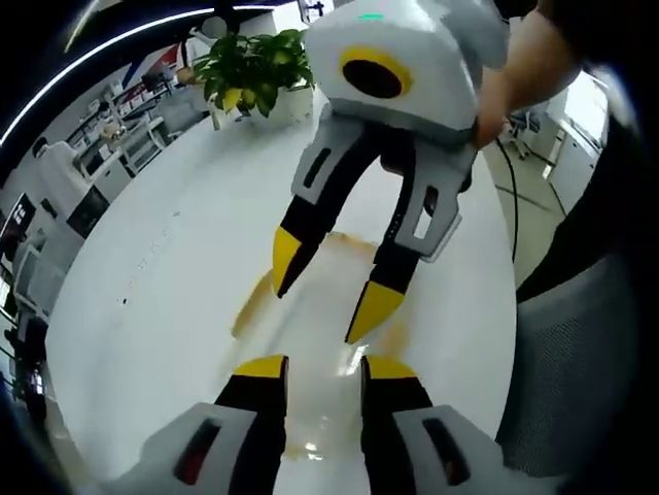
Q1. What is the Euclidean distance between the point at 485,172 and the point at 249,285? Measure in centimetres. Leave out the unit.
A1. 48.9

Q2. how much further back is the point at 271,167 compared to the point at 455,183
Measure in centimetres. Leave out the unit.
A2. 31.7

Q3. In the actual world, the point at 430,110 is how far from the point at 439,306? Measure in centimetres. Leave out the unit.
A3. 20.7

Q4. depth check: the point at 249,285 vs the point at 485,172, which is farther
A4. point at 485,172

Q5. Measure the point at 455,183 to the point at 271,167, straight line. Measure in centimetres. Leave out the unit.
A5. 39.0

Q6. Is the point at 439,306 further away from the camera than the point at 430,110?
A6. Yes

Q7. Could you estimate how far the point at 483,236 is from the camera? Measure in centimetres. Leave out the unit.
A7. 26.0

